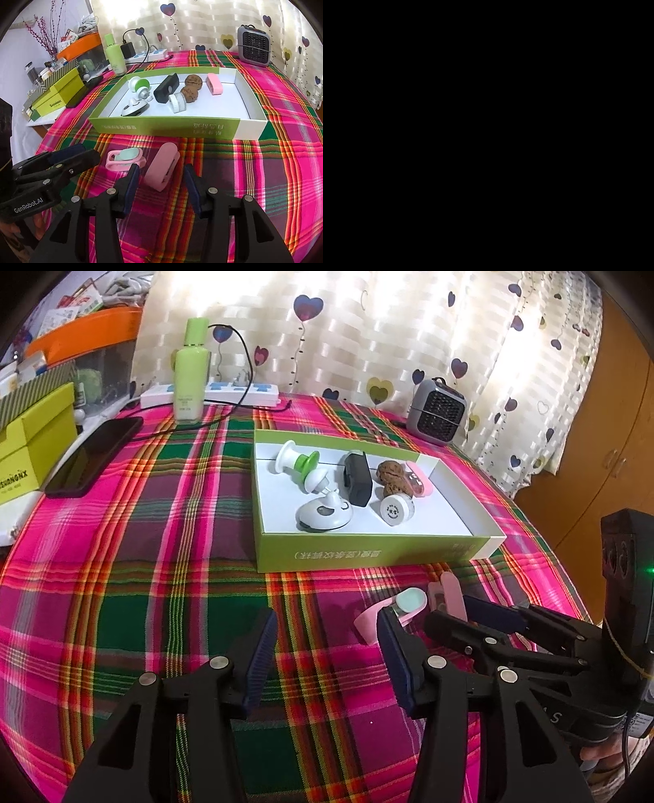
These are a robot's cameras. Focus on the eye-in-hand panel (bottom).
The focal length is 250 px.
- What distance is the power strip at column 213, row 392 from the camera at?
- Roughly 32.5 cm.
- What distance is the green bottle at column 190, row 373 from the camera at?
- Roughly 22.5 cm.
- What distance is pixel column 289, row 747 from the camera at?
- Roughly 9.4 cm.
